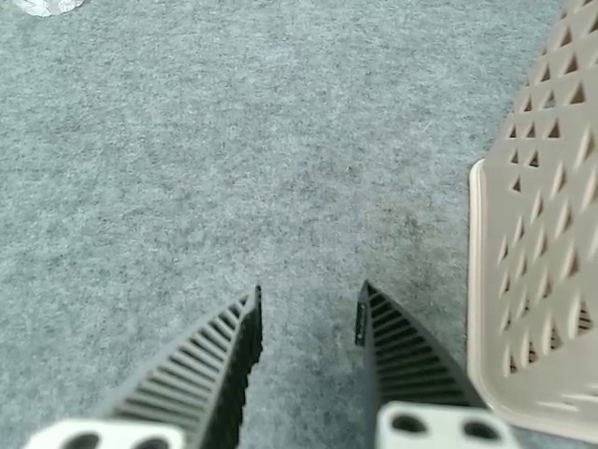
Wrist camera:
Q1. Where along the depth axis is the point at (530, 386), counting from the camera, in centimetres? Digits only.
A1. 12.9

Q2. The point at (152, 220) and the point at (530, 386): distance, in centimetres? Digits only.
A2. 15.7

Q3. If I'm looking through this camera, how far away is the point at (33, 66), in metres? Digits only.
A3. 0.234

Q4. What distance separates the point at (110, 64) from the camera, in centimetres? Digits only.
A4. 23.9

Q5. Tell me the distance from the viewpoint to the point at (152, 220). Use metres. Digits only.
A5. 0.193

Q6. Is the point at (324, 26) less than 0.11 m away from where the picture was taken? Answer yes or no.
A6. no

